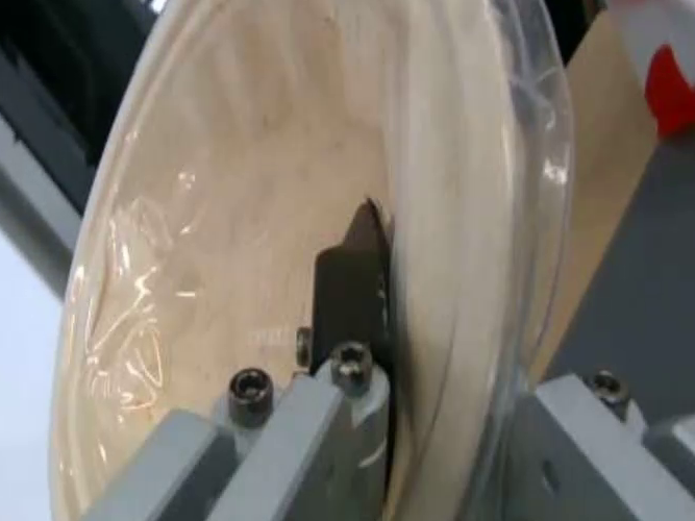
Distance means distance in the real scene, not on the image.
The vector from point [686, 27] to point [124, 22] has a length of 56.5 cm.
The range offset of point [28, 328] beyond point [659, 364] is 14.4 cm.
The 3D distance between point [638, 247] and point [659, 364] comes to 12.5 cm.
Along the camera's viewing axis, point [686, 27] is 45.1 cm out.
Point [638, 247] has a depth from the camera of 49.3 cm.
